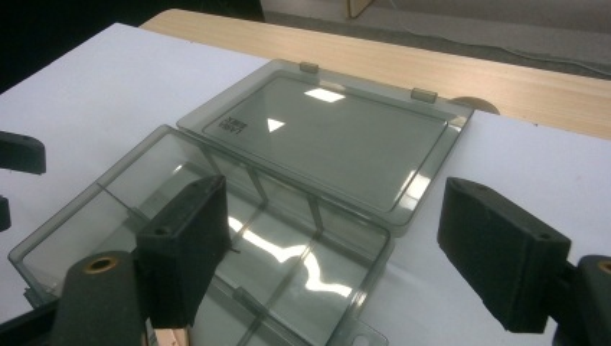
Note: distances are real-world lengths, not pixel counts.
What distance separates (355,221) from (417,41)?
1.442 meters

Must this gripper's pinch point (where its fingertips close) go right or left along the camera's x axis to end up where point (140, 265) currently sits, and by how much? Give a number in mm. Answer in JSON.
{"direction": "left", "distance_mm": 44}

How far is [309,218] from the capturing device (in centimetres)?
21.0

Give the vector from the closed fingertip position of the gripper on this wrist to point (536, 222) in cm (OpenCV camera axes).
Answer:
(4.3, 0.5, -4.2)

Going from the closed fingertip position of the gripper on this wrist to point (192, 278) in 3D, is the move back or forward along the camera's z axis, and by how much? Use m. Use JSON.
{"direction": "back", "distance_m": 0.041}

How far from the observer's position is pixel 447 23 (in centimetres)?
141.8

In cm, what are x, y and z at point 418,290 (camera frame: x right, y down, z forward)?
(6.4, 6.6, 17.6)

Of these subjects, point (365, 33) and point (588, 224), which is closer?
point (588, 224)

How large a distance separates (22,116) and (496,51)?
147.0cm

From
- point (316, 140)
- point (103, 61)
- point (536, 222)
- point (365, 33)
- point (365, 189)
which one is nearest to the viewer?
point (536, 222)

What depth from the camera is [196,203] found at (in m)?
0.078

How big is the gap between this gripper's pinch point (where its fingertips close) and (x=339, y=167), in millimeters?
127

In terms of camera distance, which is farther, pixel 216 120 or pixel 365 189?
pixel 216 120

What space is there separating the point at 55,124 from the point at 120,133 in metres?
0.101

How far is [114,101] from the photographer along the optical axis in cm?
36.1

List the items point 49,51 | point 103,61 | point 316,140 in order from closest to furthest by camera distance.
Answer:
point 316,140 < point 103,61 < point 49,51

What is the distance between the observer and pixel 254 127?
281mm

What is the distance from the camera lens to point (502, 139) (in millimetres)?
226

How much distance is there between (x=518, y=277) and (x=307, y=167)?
18.4 cm

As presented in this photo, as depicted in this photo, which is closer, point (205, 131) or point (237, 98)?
point (205, 131)

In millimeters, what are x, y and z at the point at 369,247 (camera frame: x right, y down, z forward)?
(39, 45, 191)

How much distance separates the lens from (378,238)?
15.9 centimetres

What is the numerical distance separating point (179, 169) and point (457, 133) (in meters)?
0.227

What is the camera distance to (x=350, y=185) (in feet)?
0.743

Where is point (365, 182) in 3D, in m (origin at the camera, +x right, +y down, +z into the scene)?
(0.043, 0.007, 0.226)

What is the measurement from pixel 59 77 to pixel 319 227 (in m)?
0.443

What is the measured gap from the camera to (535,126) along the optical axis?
227 millimetres
